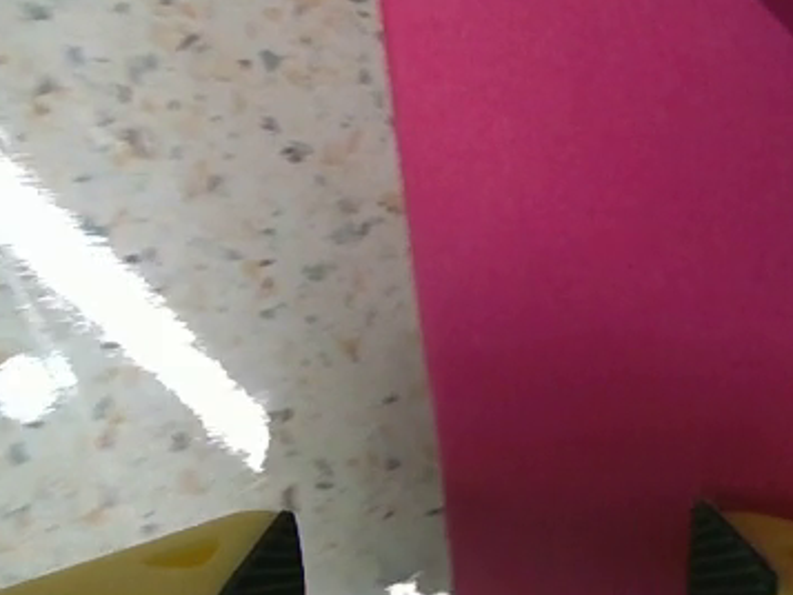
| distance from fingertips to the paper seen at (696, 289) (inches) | 1.7 |
